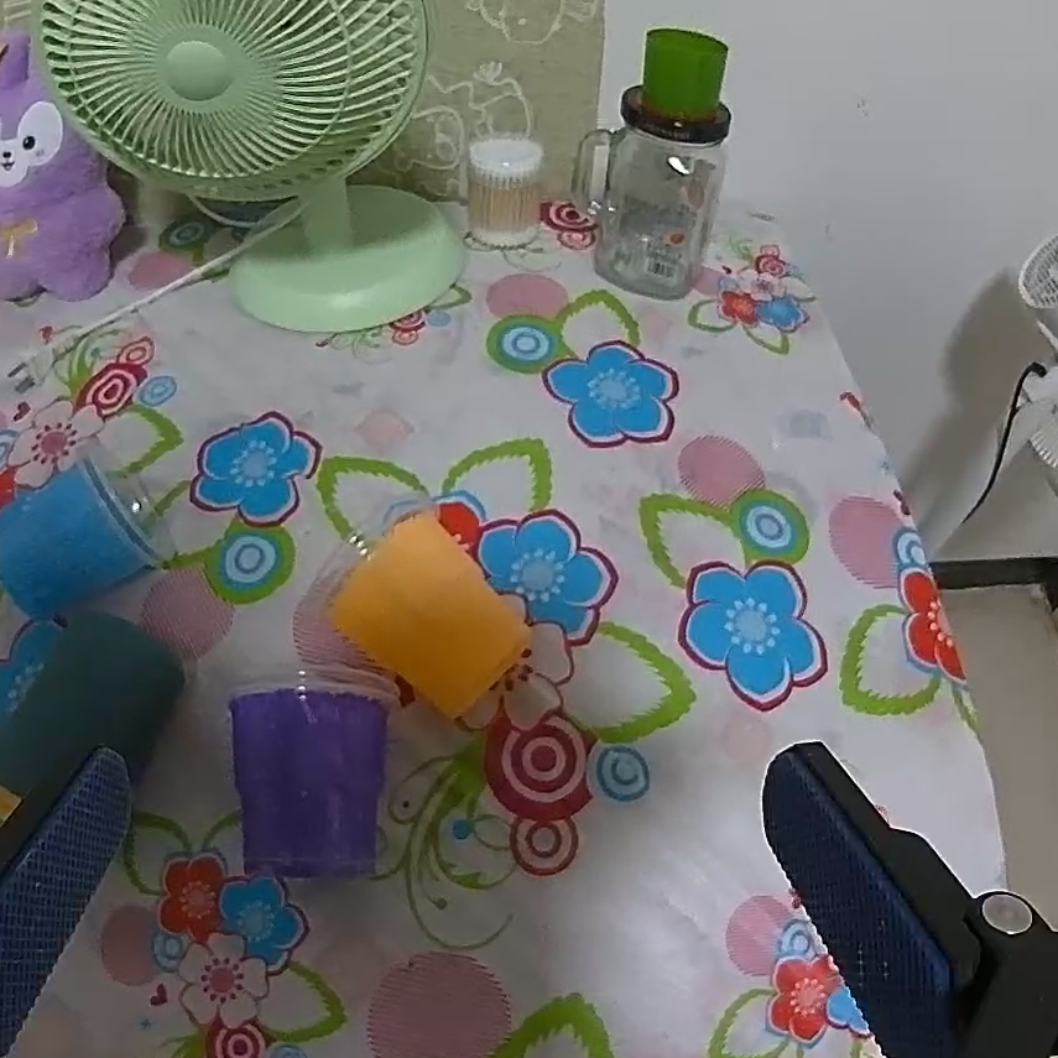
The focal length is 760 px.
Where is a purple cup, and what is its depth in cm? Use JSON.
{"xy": [311, 736], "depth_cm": 27.7}
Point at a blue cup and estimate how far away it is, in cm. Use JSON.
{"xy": [69, 541], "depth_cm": 34.7}
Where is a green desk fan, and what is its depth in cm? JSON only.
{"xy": [235, 27], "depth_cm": 29.2}
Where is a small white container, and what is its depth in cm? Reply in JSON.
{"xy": [503, 167], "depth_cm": 50.5}
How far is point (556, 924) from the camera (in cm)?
29.1
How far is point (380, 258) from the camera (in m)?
0.519
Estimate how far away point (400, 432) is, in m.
0.450
